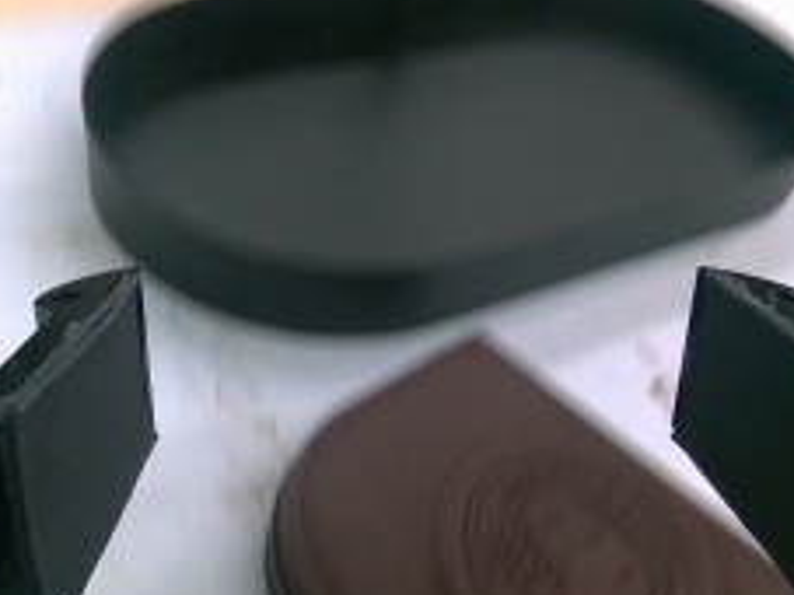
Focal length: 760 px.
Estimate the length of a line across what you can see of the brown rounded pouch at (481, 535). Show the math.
Real span ≈ 9.6 cm
Edges: (271, 535), (729, 535)
Span in pixels = 729 − 271 = 458 px
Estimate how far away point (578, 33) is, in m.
0.364
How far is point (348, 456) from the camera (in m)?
0.158
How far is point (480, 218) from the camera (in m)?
0.261
